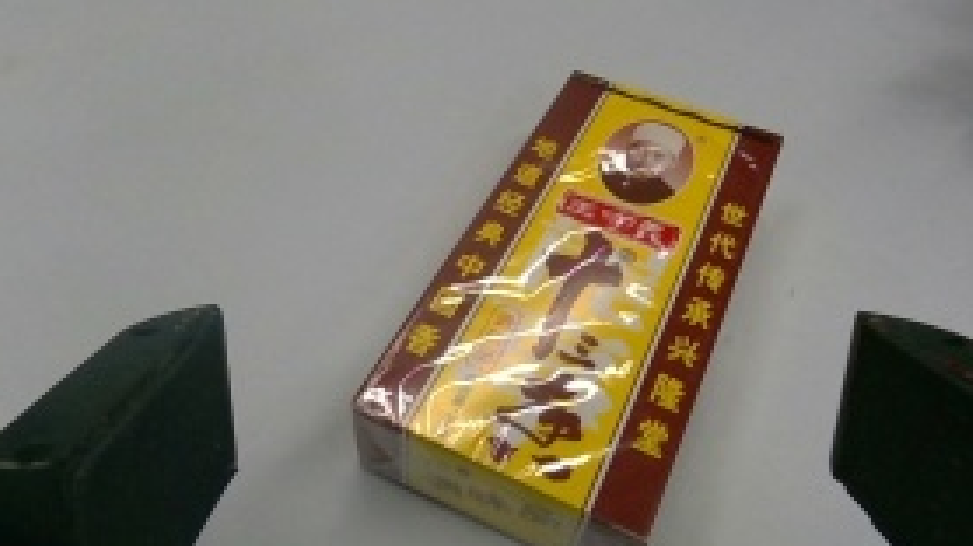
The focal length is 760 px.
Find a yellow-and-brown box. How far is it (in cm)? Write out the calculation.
Position in the image: (533, 383)
Edge pixels: (445, 266), (705, 362)
Apparent size = √((705 - 445)² + (362 - 266)²) = 277 px
True size ≈ 5.6 cm
Depth = focal length · true size / apparent size = 760 · 5.6 / 277 = 15.4 cm
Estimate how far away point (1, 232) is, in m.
0.19
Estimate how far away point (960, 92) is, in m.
0.25
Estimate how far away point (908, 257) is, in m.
0.20
